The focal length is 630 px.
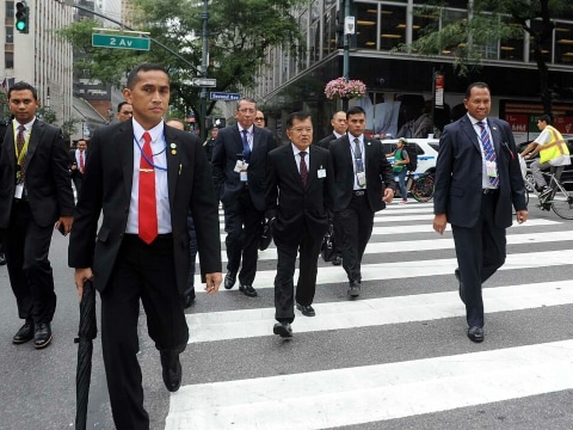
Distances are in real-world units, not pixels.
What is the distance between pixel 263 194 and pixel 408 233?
486 centimetres

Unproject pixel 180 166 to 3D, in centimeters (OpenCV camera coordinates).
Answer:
(-52, -24, 314)

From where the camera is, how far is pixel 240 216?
653 centimetres

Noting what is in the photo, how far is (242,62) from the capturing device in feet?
101

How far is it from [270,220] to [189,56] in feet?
90.5

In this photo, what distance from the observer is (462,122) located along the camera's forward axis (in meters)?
5.03

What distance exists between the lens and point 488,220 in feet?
16.2

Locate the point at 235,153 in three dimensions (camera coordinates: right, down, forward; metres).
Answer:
(-0.53, -0.64, 6.57)

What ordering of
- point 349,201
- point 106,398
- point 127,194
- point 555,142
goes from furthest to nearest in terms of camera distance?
point 555,142 > point 349,201 > point 106,398 > point 127,194

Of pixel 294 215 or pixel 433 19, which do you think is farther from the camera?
pixel 433 19

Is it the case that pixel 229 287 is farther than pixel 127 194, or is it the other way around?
pixel 229 287

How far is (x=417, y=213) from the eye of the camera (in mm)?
13203

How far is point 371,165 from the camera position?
664cm

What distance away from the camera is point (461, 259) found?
4950mm

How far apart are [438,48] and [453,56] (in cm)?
461

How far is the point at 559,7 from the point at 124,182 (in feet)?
75.8

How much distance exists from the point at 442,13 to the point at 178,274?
2538cm

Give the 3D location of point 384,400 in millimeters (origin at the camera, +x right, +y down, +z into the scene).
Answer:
(590, 1112, 3741)

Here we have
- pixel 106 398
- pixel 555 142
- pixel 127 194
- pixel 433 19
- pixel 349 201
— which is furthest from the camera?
pixel 433 19

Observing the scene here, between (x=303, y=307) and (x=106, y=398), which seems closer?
(x=106, y=398)

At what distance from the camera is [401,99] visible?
87.2 feet

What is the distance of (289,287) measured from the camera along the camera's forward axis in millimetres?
4998

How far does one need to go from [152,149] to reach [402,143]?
542 inches
